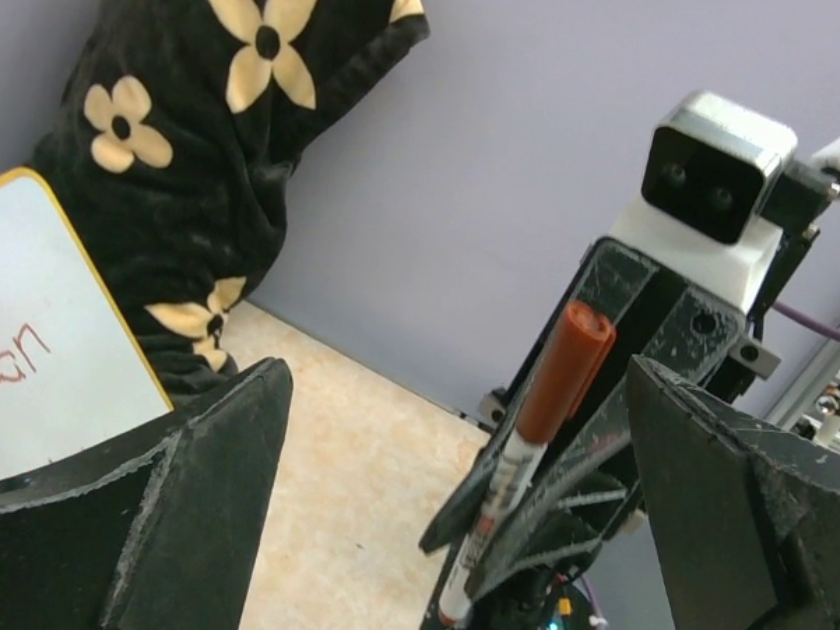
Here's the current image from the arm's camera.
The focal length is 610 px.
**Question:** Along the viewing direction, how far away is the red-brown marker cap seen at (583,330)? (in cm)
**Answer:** 13.4 cm

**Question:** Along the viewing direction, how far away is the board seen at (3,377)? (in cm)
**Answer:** 39.9 cm

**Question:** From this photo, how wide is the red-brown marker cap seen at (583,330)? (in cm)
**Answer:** 1.3 cm

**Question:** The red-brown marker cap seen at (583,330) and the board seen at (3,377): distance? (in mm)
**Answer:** 427 mm

